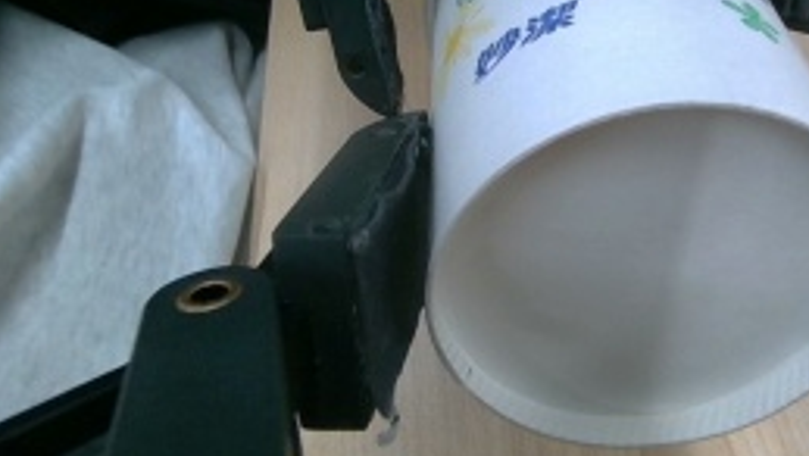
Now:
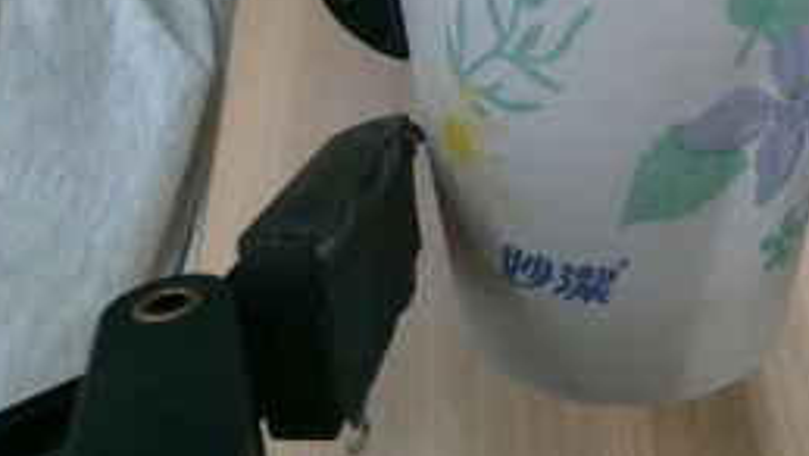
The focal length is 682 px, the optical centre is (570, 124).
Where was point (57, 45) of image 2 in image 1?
[130, 150]
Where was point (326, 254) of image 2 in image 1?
on the gripper
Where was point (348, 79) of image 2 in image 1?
hidden
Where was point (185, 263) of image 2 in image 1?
hidden
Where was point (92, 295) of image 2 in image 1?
hidden
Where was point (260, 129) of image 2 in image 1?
hidden
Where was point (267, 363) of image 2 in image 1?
on the gripper
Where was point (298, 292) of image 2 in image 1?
on the gripper
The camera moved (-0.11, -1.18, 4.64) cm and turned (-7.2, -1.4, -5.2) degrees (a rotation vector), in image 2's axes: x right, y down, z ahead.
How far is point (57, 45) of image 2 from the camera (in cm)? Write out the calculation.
Same point in image 1: (130, 150)
Lens distortion: small
Corrected for the turn = (130, 150) rotated by (7.2, 1.4, 5.2) degrees = (154, 26)
Parallax in x = 154 - 57 = 97 px
Pixels from centre = 154 - 570 = -416 px
Depth = (focal length * move right - pixels from centre * move ahead) / parallax = (682 * (-0.11) - (-416) * 4.64) / 97 = (-75.02 - (-1930.24)) / 97 = 1855.22 / 97 = 19.1 cm
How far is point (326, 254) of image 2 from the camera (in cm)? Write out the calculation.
Same point in image 1: it moves with the camera, so can't triangulate
Depth ~ 6.3 cm
